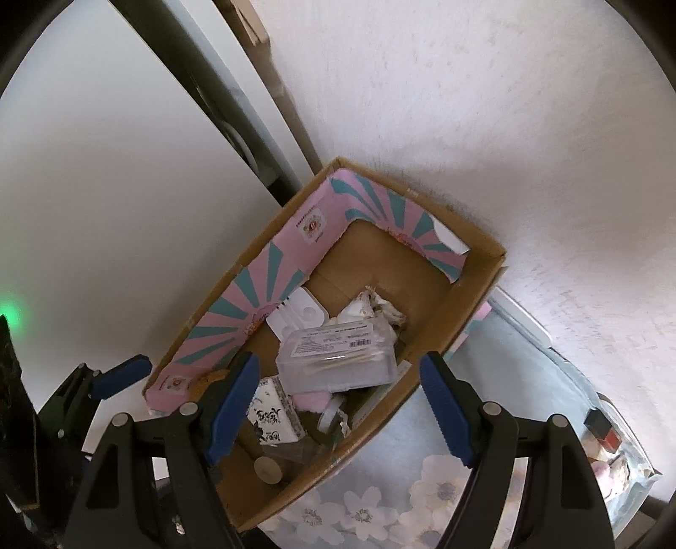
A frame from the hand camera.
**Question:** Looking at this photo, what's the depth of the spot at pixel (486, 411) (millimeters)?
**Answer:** 65 mm

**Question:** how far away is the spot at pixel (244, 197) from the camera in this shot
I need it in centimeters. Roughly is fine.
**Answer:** 24 cm

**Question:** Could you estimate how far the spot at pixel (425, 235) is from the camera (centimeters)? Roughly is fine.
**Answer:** 22 cm

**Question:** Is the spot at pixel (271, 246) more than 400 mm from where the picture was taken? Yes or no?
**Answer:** no

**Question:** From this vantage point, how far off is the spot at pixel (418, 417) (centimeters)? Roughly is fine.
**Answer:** 22 cm

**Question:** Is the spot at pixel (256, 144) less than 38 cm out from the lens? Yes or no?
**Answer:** yes

